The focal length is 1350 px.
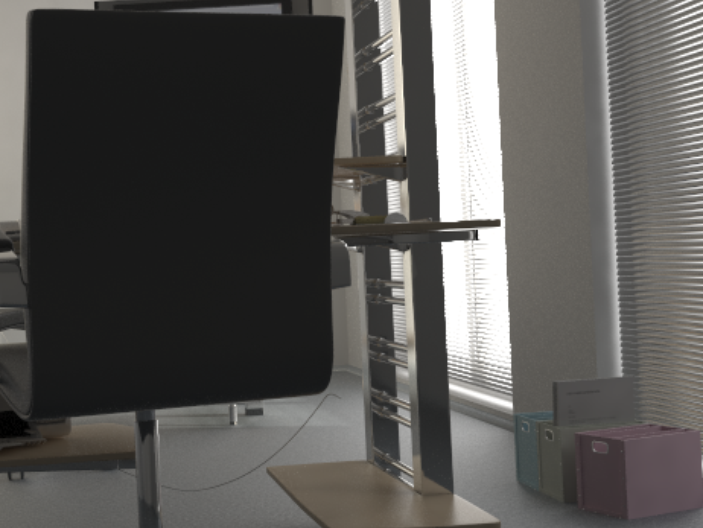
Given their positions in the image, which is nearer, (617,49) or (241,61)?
(241,61)

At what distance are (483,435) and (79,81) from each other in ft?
10.5

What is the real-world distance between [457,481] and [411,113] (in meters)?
1.37

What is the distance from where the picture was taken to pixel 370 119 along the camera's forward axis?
3.46 meters

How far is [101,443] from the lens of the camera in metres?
2.98

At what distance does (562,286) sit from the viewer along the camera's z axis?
4.47m

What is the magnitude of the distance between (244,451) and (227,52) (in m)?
2.90

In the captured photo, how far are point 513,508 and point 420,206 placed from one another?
0.95 m

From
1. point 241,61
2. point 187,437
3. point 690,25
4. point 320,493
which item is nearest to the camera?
point 241,61

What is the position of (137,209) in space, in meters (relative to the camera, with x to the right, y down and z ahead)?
(-0.32, -0.08, 1.99)

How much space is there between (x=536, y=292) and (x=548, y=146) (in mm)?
520

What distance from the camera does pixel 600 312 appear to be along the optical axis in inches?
167

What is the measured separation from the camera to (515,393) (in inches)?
196

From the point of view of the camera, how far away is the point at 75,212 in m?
1.95

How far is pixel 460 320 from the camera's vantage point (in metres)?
5.81

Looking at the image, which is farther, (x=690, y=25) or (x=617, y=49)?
(x=617, y=49)

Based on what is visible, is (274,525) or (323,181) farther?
(274,525)

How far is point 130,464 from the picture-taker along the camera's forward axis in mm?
2852

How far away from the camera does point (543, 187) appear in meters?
4.59

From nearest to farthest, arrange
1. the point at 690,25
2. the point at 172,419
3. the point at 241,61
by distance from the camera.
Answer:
the point at 241,61, the point at 690,25, the point at 172,419

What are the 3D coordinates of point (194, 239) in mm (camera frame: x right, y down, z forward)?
(-240, -37, 2041)

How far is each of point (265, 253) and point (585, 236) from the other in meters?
2.33

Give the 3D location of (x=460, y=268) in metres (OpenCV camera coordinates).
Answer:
(0.46, 0.02, 5.78)
